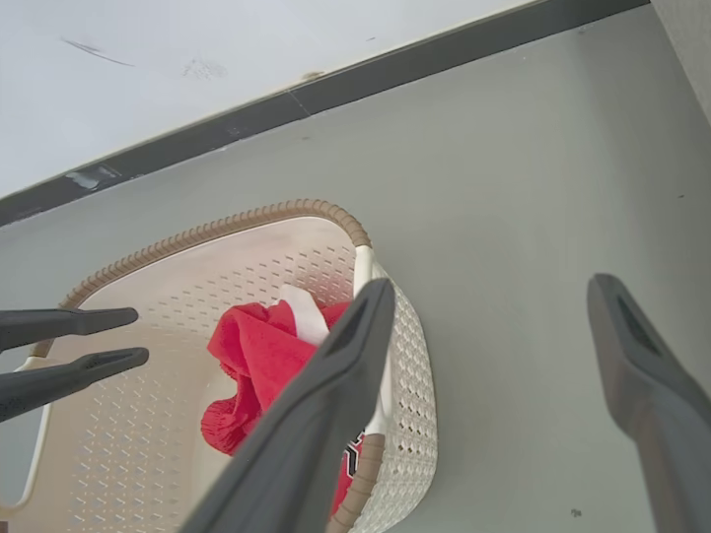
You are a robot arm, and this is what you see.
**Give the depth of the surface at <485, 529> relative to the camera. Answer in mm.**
Roughly 339 mm.

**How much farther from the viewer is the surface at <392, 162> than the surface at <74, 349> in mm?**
Roughly 107 mm.

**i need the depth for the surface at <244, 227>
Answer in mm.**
Roughly 373 mm.

